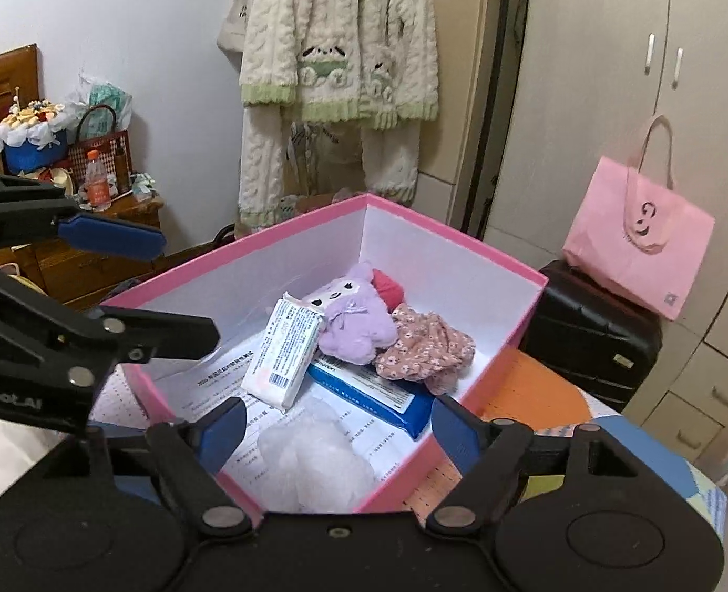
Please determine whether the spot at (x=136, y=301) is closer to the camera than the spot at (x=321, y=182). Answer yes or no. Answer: Yes
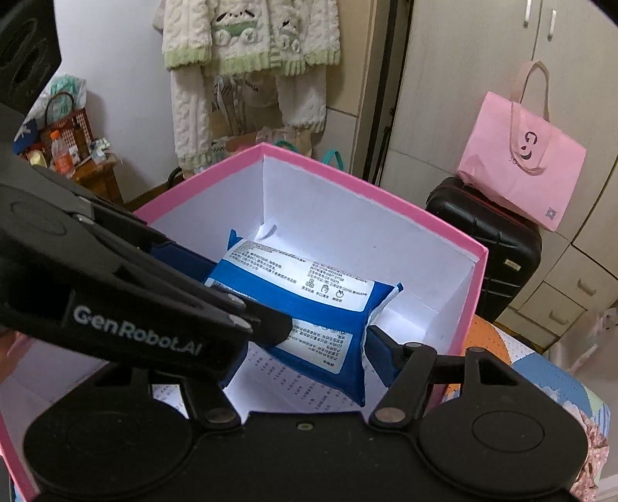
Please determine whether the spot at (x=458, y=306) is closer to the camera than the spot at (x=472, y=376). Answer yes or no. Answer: No
